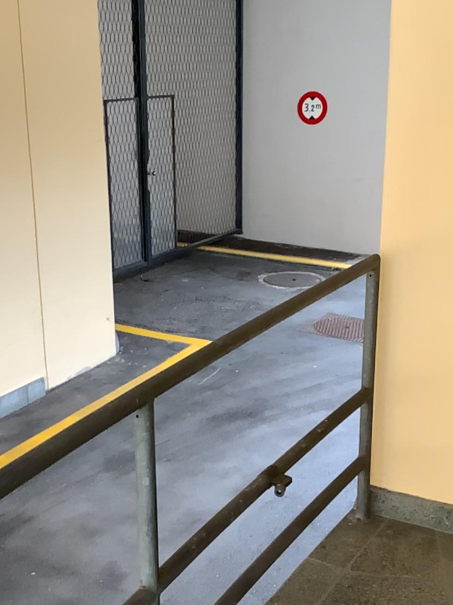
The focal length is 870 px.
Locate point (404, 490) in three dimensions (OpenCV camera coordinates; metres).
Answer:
(0.62, 0.66, 3.07)

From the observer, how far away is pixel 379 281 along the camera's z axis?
2.88m

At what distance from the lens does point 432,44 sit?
8.81 ft

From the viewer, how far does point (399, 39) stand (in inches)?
107

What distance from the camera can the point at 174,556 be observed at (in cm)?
179

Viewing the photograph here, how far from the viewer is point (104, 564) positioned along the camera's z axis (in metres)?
4.38

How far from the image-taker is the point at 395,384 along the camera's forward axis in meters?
2.98

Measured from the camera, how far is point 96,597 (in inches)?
161

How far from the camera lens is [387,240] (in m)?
2.87

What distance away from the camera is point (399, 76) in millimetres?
2755

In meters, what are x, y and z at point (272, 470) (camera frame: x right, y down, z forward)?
(0.13, 0.47, 2.42)
